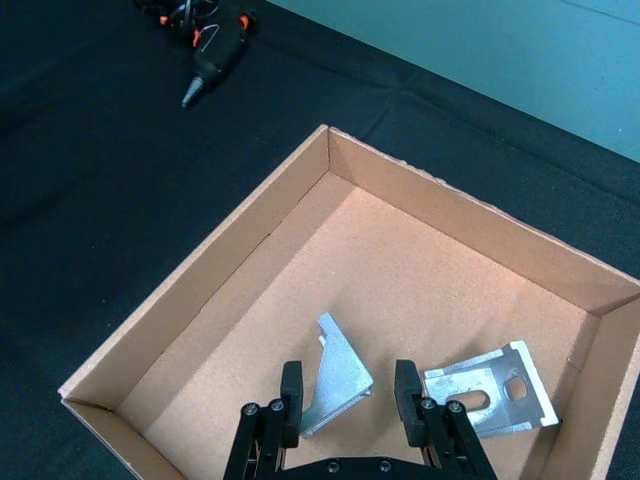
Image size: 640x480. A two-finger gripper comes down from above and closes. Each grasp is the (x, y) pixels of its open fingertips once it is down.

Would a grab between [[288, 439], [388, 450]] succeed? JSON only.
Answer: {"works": false, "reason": "slips"}

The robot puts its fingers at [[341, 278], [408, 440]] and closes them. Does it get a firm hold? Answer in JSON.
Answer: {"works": false, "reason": "slips"}

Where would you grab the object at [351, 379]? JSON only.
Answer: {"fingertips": [[299, 366], [390, 377]]}

